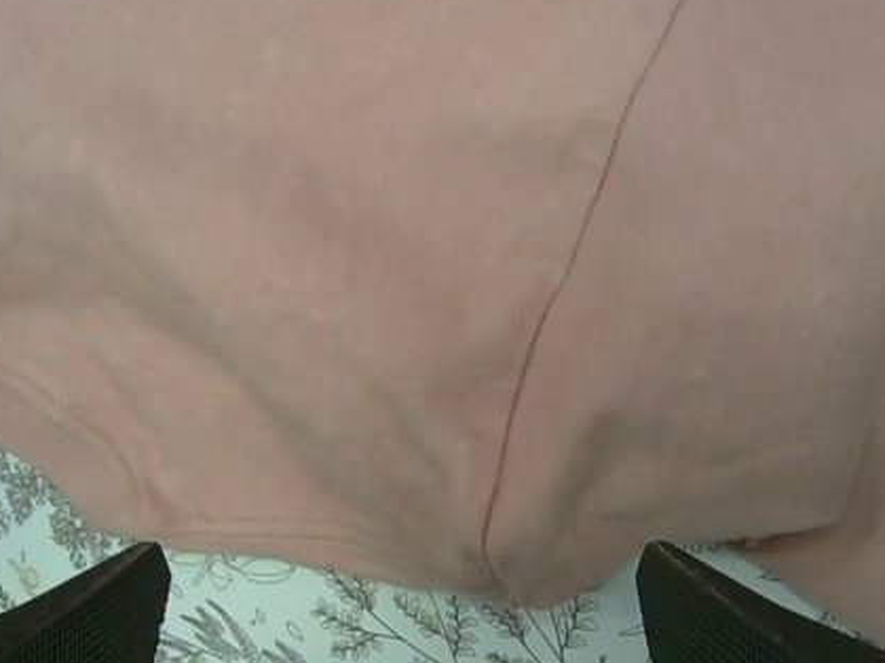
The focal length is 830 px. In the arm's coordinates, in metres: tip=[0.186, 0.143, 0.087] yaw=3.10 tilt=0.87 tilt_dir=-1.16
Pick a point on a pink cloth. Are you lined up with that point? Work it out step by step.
Pink cloth: pixel (480, 264)
Where the gripper would land if lowered vertically: (501, 513)
Gap right in the image ≈ -0.011 m
Gap up in the image ≈ 0.058 m
Image right, in the arm's axes = (cos(yaw), sin(yaw)) = (cos(3.10), sin(3.10)) = (-0.999, 0.042)
Image up, in the arm's axes = (-sin(yaw), cos(yaw)) = (-0.042, -0.999)
Move = gap right × image right + gap up × image up = -0.011 × (-0.999, 0.042) + 0.058 × (-0.042, -0.999) = (0.009, -0.058) m
Target = tip + move = (0.186, 0.143) + (0.009, -0.058) = (0.195, 0.085) m
Distance to move = √(0.009² + (-0.058)²) = 0.059 m
Lined up (within 0.02 m)? 0.059 ≥ 0.02, so no
